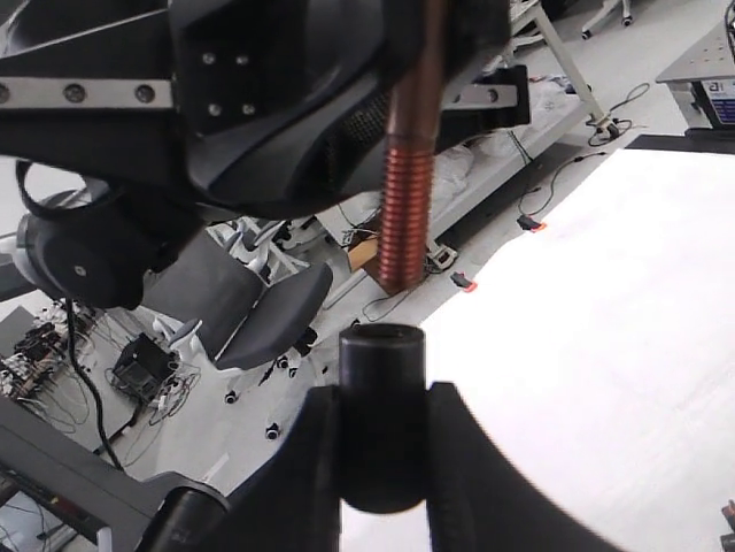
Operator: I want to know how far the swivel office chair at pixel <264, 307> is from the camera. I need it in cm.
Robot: 243.7 cm, roughly.
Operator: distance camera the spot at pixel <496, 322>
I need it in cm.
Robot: The camera is 67.3 cm from the spot at pixel <496, 322>.
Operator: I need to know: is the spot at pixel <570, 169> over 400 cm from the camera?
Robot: no
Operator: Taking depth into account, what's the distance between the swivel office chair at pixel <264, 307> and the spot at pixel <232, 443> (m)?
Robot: Looks like 0.675 m.
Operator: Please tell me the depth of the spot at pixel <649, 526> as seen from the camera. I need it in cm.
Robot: The depth is 38.2 cm.
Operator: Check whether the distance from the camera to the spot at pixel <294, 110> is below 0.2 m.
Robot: yes
